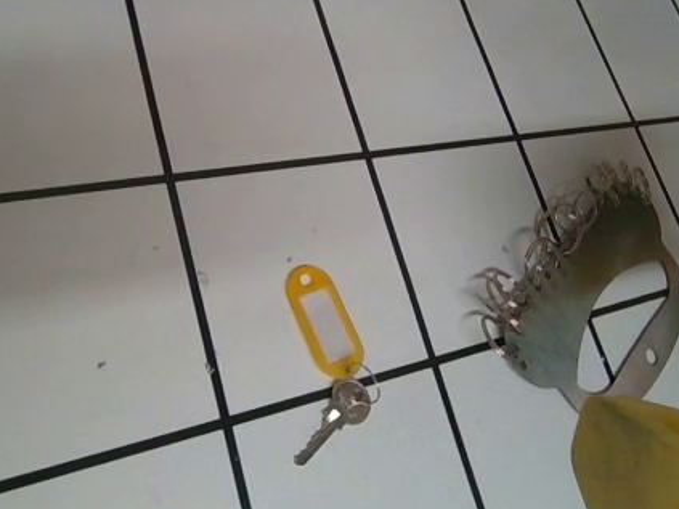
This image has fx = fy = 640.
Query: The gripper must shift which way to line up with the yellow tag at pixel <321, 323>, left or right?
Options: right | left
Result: right
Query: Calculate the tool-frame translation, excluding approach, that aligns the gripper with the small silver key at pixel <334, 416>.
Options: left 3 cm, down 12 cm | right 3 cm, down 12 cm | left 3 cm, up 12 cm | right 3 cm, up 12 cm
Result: right 3 cm, down 12 cm
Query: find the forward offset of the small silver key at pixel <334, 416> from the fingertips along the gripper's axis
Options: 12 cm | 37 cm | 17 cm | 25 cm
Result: 12 cm
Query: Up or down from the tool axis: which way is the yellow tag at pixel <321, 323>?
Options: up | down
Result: down
